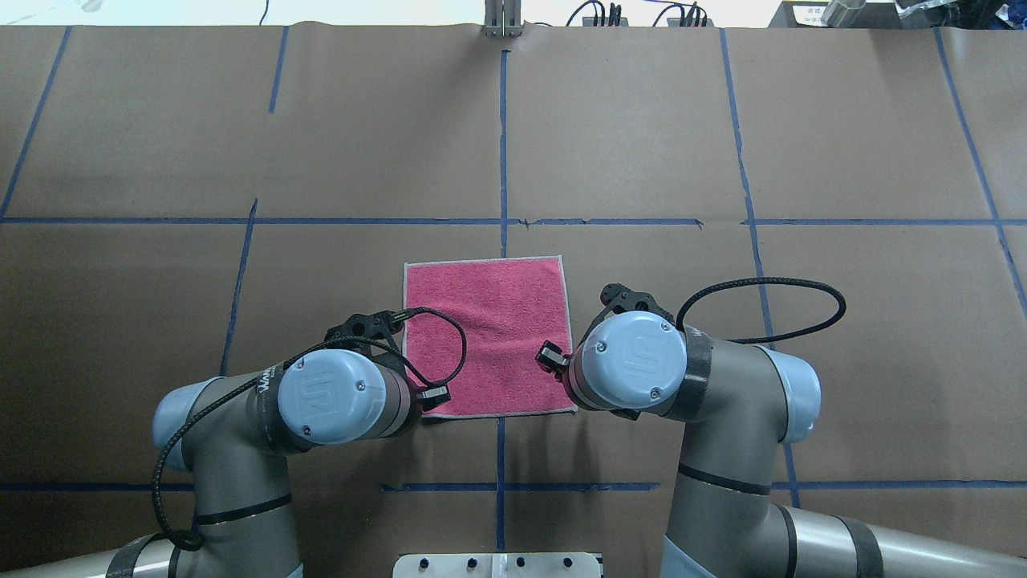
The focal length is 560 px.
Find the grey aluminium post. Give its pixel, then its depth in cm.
(502, 18), 98.9 cm
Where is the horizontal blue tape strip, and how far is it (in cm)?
(4, 219), 89.0 cm
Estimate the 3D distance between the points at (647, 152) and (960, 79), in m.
0.600
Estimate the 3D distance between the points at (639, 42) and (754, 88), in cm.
22.1
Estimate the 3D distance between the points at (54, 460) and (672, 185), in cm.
98.7
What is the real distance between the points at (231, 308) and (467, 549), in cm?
49.1
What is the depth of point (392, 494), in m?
0.755
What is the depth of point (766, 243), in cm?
88.8
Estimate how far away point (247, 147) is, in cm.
93.9
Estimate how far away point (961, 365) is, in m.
0.822
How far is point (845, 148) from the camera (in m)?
0.949
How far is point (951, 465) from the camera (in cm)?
77.2
